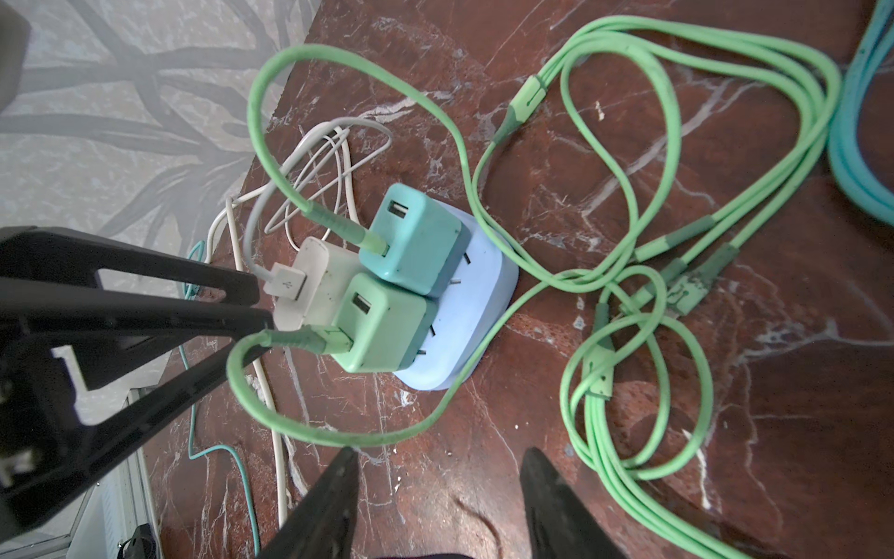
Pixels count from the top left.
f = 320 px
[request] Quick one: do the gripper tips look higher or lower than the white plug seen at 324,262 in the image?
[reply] lower
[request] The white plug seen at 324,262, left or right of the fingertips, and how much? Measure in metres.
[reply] 0.050 left
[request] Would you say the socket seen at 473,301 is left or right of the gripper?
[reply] right
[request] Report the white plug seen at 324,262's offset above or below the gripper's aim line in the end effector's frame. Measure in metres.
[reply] 0.029 up
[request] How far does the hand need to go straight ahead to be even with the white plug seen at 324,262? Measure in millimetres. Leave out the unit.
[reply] 73
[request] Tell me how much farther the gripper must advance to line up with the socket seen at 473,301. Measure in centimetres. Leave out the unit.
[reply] 8.3
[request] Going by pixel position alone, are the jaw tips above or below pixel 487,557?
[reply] above
